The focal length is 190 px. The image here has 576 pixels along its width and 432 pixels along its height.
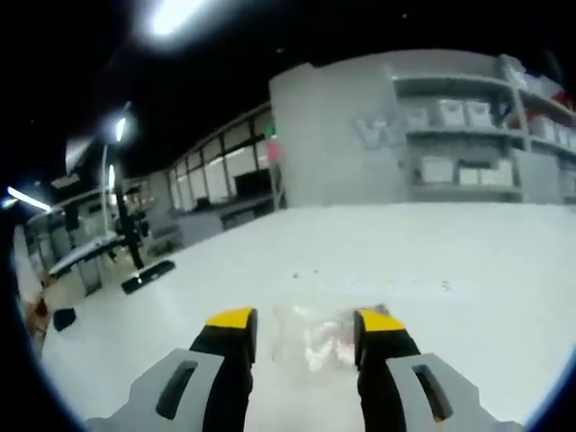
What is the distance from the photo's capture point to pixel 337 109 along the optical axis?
2.17 m

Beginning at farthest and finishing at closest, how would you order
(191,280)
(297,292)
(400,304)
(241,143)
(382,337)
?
(241,143), (191,280), (297,292), (400,304), (382,337)

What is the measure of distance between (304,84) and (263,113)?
139.6 cm

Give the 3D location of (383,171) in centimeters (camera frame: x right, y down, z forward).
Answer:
(103.8, -66.2, 217.2)

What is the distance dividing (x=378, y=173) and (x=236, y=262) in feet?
7.34

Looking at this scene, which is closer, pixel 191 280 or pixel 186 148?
pixel 191 280

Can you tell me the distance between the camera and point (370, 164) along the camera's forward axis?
2221 millimetres

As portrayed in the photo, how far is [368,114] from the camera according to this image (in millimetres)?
2054

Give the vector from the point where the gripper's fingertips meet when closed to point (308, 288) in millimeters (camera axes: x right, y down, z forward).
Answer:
(0, 39, 144)

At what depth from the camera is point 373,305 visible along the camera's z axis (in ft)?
0.68

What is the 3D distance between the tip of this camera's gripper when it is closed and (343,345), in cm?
7.3

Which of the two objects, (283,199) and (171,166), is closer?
(283,199)

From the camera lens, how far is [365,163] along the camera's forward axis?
7.343ft

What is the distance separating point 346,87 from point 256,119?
200.8 cm

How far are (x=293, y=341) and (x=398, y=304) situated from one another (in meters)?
0.13

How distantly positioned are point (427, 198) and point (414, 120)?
83.7cm

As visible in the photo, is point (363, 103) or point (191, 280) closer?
point (191, 280)

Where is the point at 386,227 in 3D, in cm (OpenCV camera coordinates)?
(23.1, 0.8, 48.1)

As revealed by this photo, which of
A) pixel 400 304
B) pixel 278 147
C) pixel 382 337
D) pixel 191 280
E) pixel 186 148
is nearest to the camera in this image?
pixel 382 337

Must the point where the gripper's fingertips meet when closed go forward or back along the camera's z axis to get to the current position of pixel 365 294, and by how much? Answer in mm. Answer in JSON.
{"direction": "forward", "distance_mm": 104}

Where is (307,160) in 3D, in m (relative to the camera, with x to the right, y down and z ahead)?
(0.086, -0.844, 2.437)

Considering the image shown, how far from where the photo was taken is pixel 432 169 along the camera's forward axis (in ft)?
5.27

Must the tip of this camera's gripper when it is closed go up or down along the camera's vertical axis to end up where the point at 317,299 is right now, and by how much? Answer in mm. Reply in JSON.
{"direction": "down", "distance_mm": 45}

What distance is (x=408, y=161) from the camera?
1.93 m

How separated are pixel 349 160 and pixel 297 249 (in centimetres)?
215.8

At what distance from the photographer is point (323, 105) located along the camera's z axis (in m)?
2.16

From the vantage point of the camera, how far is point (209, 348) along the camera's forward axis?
0.201ft
